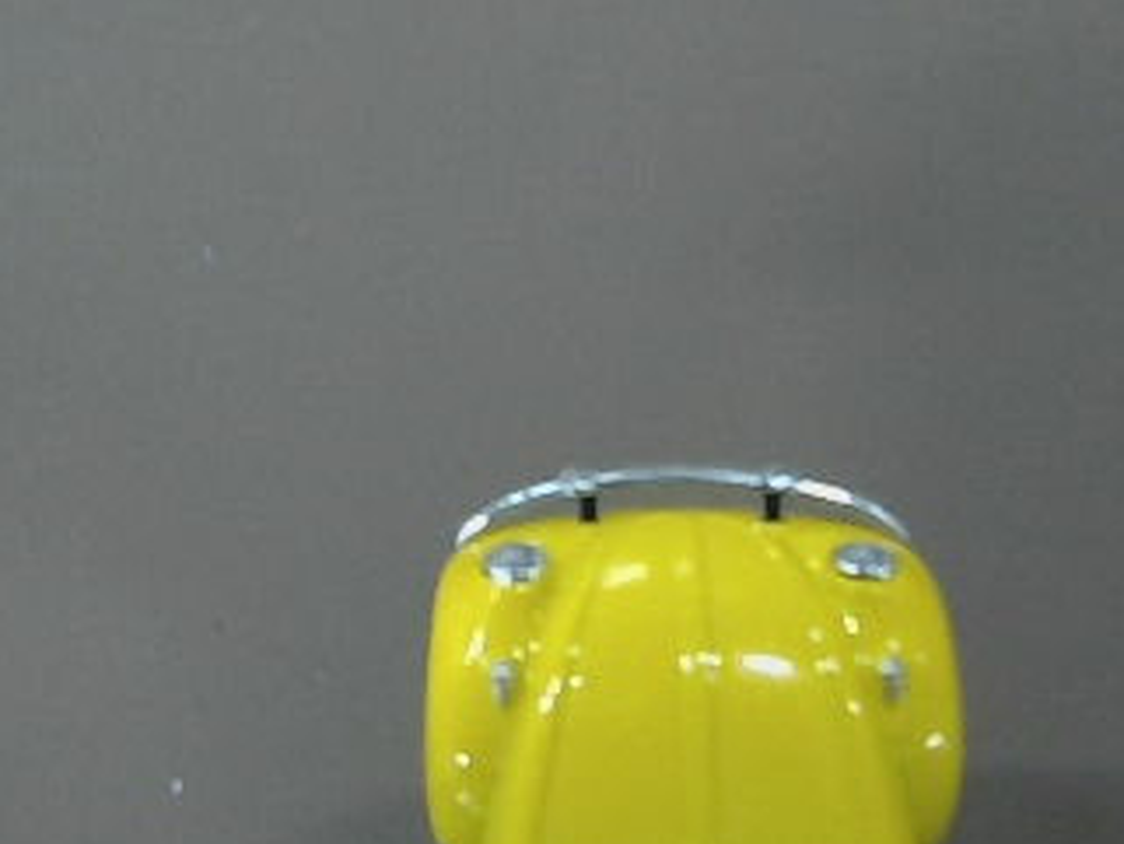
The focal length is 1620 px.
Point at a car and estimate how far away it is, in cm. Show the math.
Position in the image: (695, 691)
Edges: (428, 789), (957, 789)
Span in pixels = 957 - 428 = 529 px
Real span ≈ 4.6 cm
Depth = focal length * real span / span in pixels = 1620 * 4.6 / 529 = 14.1 cm
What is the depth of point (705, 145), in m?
0.232
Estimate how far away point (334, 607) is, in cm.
22.3
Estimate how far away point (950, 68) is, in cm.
23.1
